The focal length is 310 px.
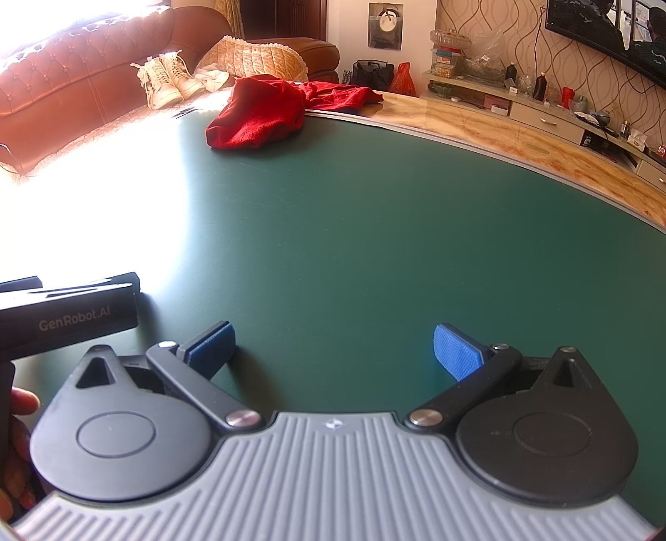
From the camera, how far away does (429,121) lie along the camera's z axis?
1.545 ft

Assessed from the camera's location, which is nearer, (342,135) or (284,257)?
(284,257)

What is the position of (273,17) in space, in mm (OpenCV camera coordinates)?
(-557, -2169, 2113)

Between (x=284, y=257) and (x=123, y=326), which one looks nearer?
(x=123, y=326)

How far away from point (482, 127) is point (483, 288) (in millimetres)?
425

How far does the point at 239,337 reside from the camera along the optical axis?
0.15 m

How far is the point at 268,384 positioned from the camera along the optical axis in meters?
0.13

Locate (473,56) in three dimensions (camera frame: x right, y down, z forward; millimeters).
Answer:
(842, -1240, 1459)

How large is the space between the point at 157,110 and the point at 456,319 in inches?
47.75

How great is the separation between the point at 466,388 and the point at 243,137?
35.0 centimetres

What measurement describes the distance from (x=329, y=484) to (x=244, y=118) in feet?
1.33

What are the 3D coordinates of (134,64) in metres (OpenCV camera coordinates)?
(-0.868, -0.840, 0.923)

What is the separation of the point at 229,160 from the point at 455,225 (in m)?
0.24

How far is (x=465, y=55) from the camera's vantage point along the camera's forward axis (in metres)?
1.48

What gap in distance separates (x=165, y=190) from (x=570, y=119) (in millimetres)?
1905

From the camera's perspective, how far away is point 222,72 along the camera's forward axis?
3.523 feet

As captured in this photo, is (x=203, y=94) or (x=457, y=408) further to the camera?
(x=203, y=94)

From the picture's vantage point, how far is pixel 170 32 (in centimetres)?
108.1

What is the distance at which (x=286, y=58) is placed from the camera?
1.09 meters

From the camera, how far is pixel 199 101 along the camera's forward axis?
95.0 cm

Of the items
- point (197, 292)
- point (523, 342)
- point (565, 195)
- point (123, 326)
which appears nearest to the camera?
point (123, 326)

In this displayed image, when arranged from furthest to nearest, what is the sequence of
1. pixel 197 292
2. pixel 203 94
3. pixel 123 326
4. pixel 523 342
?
pixel 203 94 > pixel 197 292 > pixel 523 342 > pixel 123 326

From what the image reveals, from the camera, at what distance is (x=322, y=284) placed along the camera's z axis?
0.589 feet
